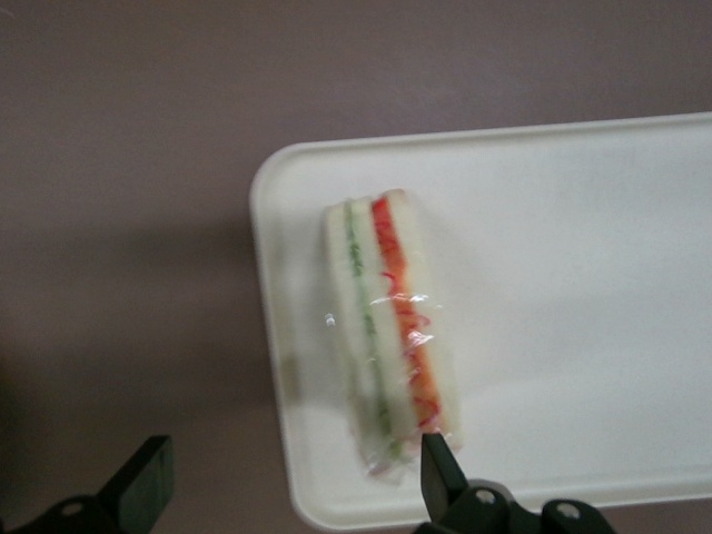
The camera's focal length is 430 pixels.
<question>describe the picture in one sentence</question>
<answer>A sandwich in clear wrap sits on a white tray on a brownish surface, with two black gripper fingers showing at the bottom edge.</answer>
<question>The sandwich at [388, 335] from the tray at [580, 277], distance, in meters? Return JSON.</question>
<answer>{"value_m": 0.153}</answer>
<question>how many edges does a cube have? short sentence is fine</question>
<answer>A cube has 12 edges.</answer>
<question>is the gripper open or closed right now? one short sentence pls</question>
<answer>The gripper is open.</answer>
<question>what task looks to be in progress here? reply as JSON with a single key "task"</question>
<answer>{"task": "picking up or placing a wrapped sandwich on a tray"}</answer>
